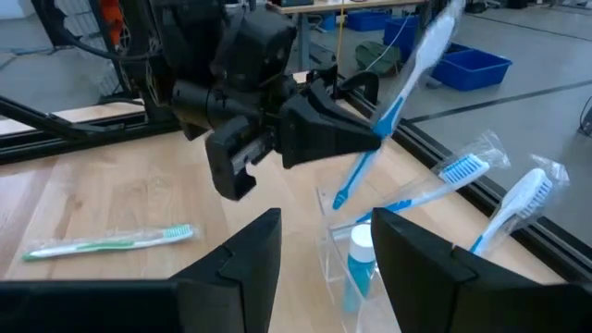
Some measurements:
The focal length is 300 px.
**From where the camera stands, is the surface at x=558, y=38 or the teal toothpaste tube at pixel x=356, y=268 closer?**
teal toothpaste tube at pixel x=356, y=268

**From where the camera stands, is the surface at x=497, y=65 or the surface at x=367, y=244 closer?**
surface at x=367, y=244

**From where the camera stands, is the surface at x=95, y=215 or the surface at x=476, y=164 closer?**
surface at x=476, y=164

